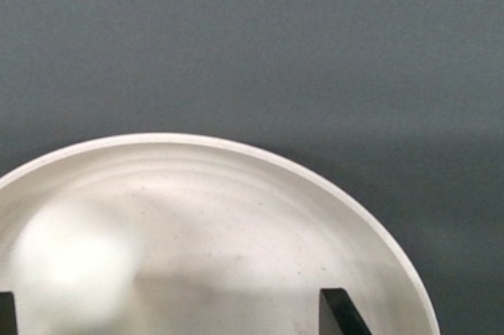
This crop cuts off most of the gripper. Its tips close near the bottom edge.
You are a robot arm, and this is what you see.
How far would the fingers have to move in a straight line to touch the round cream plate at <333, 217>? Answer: 7 cm
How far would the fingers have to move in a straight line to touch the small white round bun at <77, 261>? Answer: 6 cm
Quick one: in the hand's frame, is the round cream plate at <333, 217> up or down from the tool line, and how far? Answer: 3 cm up
